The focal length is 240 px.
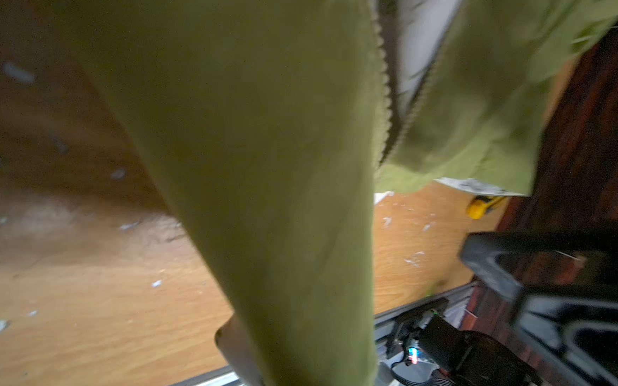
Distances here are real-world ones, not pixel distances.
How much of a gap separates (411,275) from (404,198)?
0.436 ft

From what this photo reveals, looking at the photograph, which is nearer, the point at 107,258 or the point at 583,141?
the point at 107,258

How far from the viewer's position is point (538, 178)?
0.551 metres

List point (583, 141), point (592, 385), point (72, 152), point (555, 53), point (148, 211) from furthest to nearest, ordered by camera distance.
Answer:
point (583, 141) → point (555, 53) → point (148, 211) → point (72, 152) → point (592, 385)

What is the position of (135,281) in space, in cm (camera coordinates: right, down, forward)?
(-8.6, 4.2, 11.9)

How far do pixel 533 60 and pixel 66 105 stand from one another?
382 mm

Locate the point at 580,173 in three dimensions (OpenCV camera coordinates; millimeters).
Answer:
(588, -39, 501)

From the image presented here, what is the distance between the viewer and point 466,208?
0.357 metres

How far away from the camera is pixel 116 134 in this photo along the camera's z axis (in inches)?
3.80

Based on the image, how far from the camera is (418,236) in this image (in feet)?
0.960

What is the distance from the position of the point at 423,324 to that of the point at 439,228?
0.167 m

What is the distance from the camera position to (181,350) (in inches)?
5.81

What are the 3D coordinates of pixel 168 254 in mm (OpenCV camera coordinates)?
(-73, 30, 124)

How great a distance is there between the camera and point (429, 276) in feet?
1.196

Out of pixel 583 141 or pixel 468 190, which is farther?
pixel 583 141

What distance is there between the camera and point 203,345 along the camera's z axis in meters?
0.156

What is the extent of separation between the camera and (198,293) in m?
0.142

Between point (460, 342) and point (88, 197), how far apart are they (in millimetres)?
454

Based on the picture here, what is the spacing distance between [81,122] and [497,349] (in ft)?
1.577

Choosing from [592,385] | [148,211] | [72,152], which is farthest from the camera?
[148,211]

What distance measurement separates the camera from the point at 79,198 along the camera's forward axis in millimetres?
97

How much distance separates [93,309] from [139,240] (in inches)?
1.42

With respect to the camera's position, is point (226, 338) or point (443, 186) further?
point (443, 186)
